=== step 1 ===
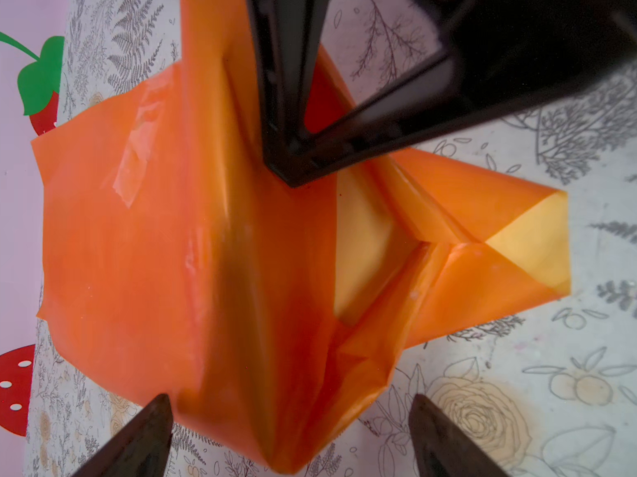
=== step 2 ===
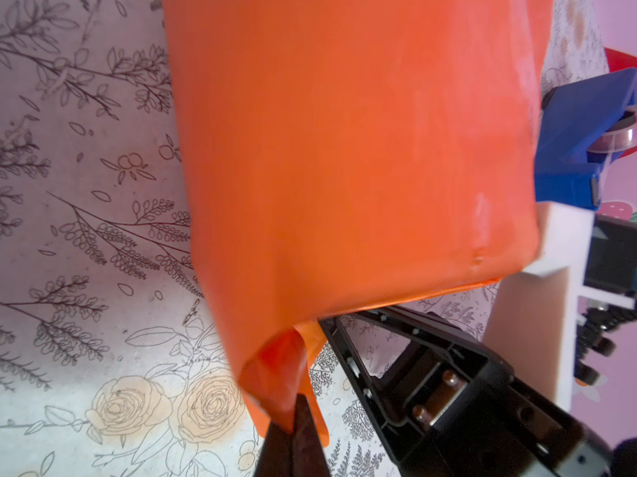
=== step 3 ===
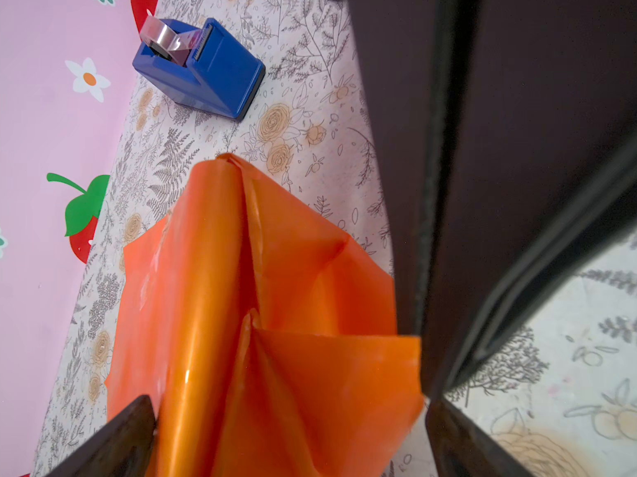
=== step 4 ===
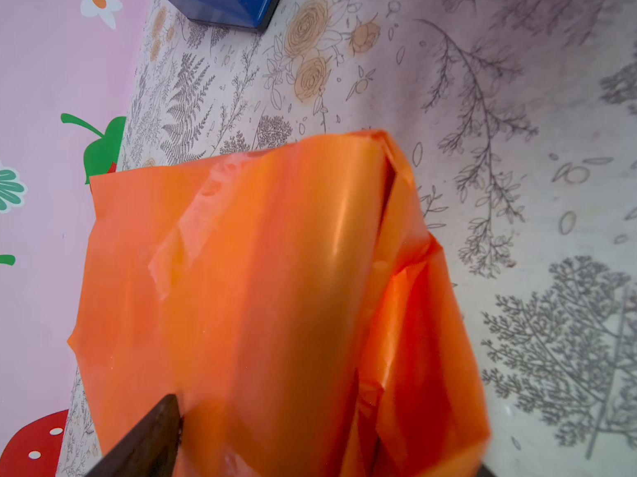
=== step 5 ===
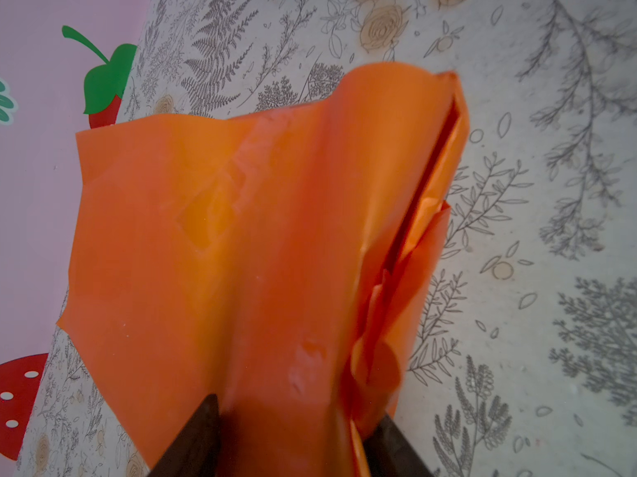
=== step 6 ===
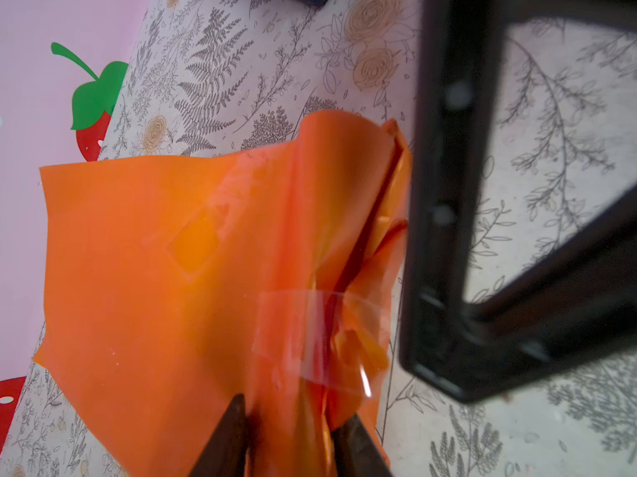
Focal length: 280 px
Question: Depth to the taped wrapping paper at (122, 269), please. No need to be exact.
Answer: 13 centimetres

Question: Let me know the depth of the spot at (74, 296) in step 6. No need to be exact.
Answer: 14 centimetres

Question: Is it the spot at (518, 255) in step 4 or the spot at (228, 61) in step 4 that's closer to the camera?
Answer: the spot at (518, 255) in step 4

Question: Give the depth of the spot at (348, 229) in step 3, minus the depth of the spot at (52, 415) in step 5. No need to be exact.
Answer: -11 centimetres

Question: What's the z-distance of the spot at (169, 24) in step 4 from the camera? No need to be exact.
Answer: 35 centimetres

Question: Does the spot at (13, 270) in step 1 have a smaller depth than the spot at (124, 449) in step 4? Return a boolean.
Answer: false

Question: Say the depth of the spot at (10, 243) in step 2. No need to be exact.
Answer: 9 centimetres

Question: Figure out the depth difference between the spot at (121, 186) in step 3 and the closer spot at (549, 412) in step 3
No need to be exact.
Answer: 27 centimetres

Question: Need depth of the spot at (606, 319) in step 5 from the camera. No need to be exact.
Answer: 11 centimetres

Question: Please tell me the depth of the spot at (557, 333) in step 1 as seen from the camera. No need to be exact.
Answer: 11 centimetres

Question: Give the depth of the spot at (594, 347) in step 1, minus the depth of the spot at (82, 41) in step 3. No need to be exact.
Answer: -31 centimetres

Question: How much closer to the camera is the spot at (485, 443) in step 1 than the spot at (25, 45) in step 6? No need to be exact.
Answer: 17 centimetres

